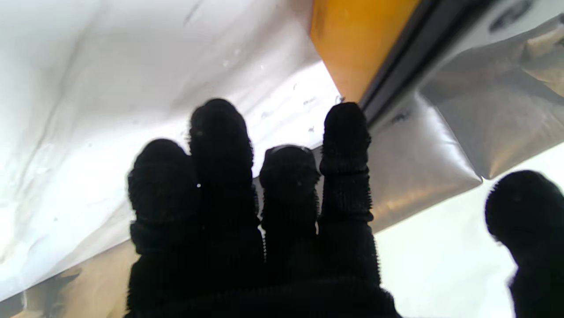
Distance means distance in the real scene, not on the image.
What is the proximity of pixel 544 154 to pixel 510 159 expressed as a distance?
66mm

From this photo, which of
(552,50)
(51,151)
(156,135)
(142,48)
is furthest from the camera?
(552,50)

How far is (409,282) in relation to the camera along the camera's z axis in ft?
1.272

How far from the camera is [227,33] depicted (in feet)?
0.408

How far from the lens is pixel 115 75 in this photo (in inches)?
4.61

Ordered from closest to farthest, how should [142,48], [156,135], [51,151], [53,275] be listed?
[142,48]
[51,151]
[156,135]
[53,275]

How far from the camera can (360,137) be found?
10.2cm

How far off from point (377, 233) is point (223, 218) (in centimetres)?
39.0

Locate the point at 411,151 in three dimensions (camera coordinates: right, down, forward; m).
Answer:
(0.240, -0.015, 0.441)

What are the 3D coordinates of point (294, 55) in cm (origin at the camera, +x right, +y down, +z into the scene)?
(1.0, -7.2, 16.7)

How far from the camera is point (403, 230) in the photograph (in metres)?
0.411

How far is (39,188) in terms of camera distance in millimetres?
172

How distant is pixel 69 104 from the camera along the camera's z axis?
120 mm

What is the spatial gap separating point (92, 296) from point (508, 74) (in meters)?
0.905

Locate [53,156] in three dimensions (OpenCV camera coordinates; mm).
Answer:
(-142, -2, 148)

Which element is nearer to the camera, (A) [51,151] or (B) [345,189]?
(B) [345,189]

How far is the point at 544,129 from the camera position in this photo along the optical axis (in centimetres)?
44.4

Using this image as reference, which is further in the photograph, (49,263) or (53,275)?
(53,275)

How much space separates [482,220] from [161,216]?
1.688ft

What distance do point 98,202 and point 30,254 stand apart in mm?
149

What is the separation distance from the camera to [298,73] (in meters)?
0.191

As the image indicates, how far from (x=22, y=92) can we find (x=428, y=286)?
0.507m

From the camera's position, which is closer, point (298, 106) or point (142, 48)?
point (142, 48)
